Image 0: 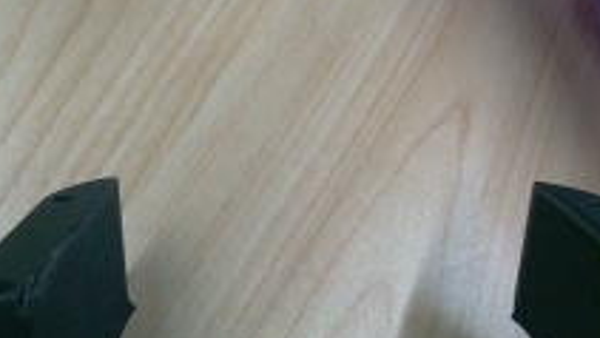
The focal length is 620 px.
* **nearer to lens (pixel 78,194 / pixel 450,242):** pixel 78,194
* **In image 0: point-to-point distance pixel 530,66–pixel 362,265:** 7.0 centimeters
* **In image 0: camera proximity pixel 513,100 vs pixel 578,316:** pixel 578,316
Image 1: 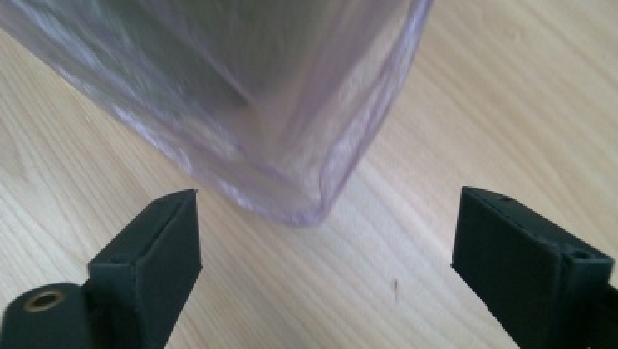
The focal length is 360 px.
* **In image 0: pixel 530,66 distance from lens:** 15.2 centimeters
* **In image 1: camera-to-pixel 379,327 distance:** 17.2 centimeters
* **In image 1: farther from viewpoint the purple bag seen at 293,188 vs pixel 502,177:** pixel 502,177
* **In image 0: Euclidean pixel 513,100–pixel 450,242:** 4.2 centimeters
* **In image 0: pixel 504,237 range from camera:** 12.5 centimeters
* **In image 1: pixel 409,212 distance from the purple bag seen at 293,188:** 6.5 centimeters
